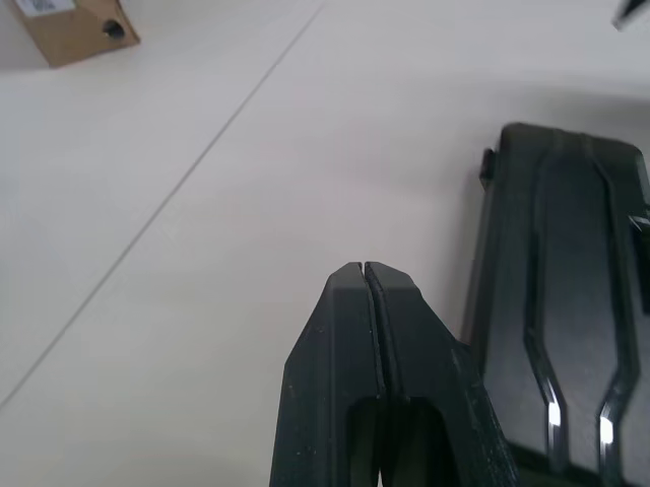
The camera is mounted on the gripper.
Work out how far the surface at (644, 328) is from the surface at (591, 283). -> around 0.024 m
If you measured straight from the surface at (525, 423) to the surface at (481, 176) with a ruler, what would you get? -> around 0.141 m
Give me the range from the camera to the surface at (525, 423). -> around 0.135 m
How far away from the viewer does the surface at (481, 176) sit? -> around 0.230 m
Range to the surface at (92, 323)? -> around 0.200 m
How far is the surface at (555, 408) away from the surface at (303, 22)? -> around 0.405 m
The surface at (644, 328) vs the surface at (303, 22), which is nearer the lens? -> the surface at (644, 328)
